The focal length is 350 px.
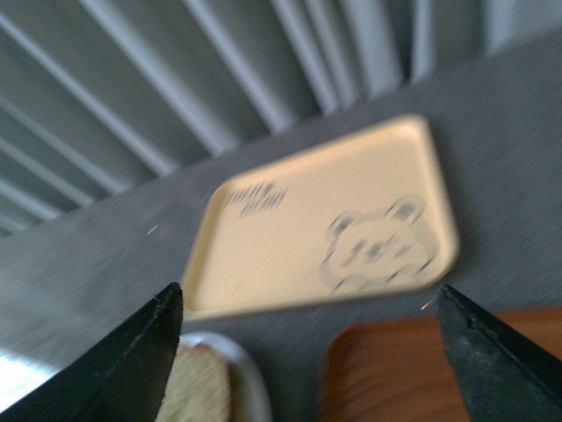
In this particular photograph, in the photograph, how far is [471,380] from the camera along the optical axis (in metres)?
0.08

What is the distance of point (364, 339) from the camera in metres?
0.28

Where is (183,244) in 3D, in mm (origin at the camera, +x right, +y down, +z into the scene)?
(-139, 43, 501)

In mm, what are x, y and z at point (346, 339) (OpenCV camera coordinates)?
(53, 101, 283)

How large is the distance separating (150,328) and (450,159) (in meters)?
0.35

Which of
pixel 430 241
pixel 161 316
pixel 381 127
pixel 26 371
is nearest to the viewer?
pixel 161 316

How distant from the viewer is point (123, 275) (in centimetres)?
53.6

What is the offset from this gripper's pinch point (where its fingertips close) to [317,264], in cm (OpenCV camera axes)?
(2.8, 2.7, 25.2)

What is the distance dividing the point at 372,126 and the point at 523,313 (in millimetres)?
287

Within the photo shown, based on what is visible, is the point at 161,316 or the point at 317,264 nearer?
the point at 161,316

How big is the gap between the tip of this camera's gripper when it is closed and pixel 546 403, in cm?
5.6

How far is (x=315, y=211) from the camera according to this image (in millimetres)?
403

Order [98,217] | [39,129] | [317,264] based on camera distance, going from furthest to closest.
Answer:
[98,217] > [39,129] > [317,264]

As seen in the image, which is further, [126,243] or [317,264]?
[126,243]

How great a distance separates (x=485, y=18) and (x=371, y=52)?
13.8 centimetres

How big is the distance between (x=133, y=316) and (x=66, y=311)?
0.58 meters

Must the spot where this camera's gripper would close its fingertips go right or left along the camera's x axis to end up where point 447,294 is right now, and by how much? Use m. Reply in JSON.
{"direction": "right", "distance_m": 0.037}

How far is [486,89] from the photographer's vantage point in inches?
15.34

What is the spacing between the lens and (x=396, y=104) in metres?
0.45

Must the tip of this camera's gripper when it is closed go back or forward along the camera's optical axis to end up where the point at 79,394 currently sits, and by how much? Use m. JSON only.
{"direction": "back", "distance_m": 0.041}

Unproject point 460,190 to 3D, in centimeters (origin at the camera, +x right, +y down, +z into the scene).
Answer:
(16.6, -2.3, 32.2)

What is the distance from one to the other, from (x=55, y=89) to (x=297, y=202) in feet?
1.61

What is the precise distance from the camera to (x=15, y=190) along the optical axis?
2.668 ft

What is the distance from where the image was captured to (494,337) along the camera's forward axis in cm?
7.6

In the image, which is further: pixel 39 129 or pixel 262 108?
pixel 39 129

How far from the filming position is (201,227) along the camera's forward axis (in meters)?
0.48

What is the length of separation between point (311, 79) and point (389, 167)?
0.20m
